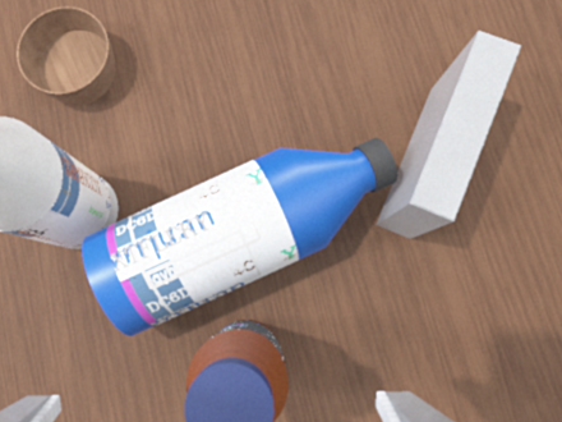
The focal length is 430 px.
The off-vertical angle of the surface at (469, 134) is 90°.
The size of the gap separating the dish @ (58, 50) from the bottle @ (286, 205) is 3.8 in.
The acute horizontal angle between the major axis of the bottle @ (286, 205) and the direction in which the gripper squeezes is 23°.
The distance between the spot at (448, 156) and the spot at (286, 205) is 3.4 in.
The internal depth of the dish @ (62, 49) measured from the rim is 0.8 in.
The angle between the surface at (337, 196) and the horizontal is 39°.
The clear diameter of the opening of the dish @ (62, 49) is 2.4 in.
